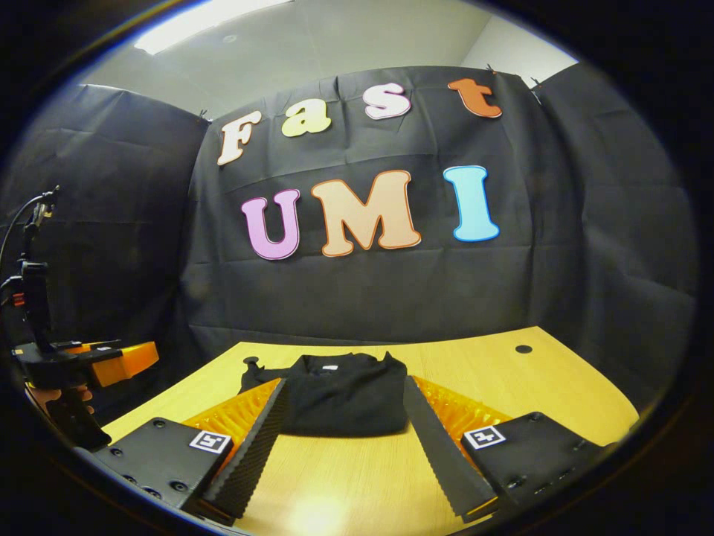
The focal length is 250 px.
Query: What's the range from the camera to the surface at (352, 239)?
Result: About 86.8 cm
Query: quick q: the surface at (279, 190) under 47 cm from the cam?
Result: No
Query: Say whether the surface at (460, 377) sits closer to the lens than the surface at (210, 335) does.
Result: Yes
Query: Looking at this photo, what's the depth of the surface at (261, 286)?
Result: About 97.3 cm
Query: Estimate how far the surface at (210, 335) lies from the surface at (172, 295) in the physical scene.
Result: About 29.7 cm
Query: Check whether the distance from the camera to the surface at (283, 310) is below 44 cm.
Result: No
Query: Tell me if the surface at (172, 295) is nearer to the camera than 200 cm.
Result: Yes
